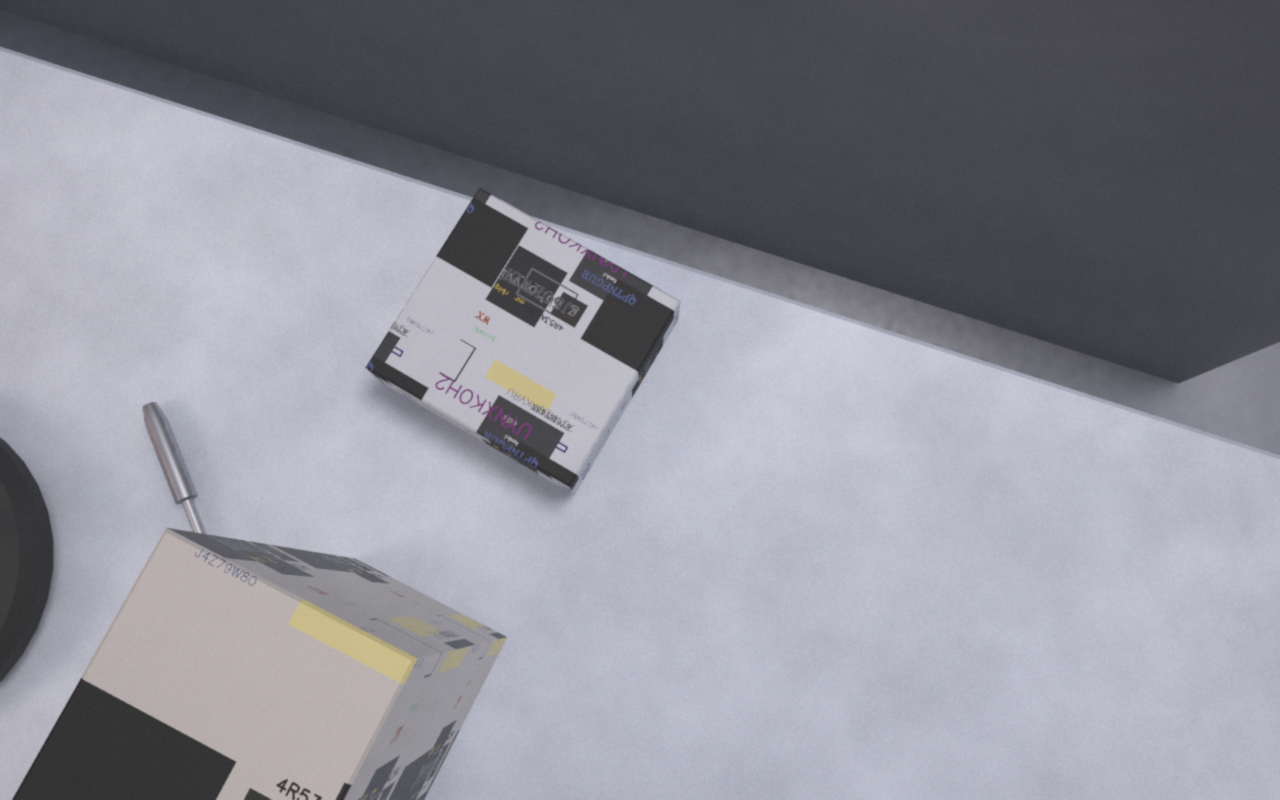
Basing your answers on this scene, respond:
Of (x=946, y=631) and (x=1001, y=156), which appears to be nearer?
(x=946, y=631)

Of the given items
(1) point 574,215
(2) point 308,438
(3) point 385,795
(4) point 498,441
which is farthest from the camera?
(1) point 574,215

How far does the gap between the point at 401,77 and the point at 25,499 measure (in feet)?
2.431

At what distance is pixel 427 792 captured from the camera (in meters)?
0.397

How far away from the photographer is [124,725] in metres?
0.241

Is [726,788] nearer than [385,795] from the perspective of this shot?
No

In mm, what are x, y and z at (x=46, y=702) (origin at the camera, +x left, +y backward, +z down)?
(202, -405, 103)

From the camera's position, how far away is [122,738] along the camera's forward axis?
9.46 inches

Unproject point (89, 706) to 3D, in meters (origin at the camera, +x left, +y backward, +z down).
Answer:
(0.112, -0.241, 0.062)

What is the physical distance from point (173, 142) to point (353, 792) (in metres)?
0.285

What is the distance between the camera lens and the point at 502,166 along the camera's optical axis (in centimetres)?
121.7

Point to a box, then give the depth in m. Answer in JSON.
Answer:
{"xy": [526, 340], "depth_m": 0.396}

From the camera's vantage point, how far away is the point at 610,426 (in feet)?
1.329

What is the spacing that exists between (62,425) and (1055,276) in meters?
0.828

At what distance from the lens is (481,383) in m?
0.394

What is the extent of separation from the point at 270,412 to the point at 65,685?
0.115 metres

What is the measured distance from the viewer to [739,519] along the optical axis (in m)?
0.416

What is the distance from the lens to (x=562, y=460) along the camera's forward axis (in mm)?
389
